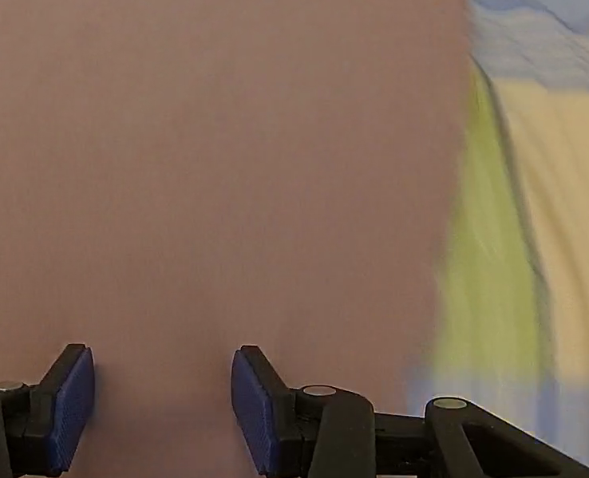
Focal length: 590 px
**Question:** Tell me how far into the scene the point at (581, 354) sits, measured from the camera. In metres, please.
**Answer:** 0.19 metres

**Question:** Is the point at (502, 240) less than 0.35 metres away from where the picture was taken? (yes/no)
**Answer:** Yes

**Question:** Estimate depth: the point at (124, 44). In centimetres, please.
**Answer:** 23 centimetres

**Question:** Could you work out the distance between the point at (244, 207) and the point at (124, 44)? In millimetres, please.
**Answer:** 96 millimetres

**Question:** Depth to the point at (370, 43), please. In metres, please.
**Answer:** 0.26 metres

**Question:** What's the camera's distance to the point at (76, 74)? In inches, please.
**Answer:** 9 inches

